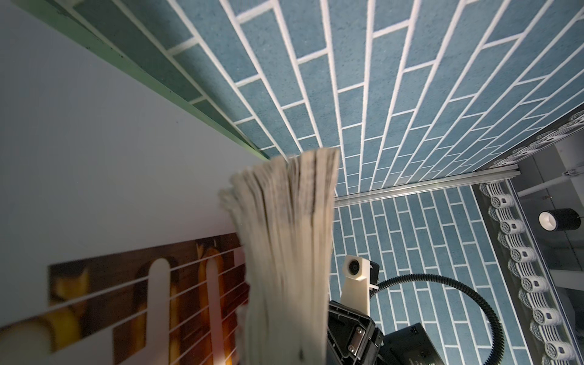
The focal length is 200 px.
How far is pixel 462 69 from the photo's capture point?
266 mm

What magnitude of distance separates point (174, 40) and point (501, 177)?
948mm

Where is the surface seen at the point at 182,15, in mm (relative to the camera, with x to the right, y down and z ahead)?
(-90, -152, 181)

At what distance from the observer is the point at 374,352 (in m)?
0.233

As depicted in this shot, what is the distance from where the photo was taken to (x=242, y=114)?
31.1 centimetres

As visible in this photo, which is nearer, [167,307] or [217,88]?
[167,307]

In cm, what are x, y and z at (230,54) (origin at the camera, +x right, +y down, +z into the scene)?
(-5.8, -14.6, 22.0)

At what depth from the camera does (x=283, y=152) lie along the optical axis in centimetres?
43.5

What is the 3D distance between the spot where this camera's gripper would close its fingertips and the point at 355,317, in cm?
19.1

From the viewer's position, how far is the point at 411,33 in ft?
0.708

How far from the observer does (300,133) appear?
375mm

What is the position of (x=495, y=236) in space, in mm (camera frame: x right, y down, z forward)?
(680, 110, 656)

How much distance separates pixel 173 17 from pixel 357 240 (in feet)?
2.549

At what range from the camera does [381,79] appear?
272mm

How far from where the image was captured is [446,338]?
64.0cm

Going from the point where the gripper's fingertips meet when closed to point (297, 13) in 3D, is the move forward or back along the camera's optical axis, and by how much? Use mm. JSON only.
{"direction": "forward", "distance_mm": 94}

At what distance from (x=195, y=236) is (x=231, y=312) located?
58 millimetres

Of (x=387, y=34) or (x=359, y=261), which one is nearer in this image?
(x=387, y=34)

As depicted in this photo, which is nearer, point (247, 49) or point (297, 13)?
point (297, 13)

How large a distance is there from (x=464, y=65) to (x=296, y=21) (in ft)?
0.744

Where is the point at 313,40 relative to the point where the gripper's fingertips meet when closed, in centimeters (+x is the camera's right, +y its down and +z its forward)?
(3.1, -20.6, 11.9)

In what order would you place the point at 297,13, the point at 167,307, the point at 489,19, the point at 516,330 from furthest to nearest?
the point at 516,330, the point at 489,19, the point at 297,13, the point at 167,307

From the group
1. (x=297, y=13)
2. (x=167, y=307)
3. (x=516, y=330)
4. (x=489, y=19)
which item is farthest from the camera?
(x=516, y=330)

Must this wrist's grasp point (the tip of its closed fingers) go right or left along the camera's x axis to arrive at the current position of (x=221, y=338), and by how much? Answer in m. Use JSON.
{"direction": "left", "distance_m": 0.037}

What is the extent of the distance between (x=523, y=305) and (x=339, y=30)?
0.883m

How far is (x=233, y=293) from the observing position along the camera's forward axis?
14.2cm

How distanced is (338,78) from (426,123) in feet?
0.745
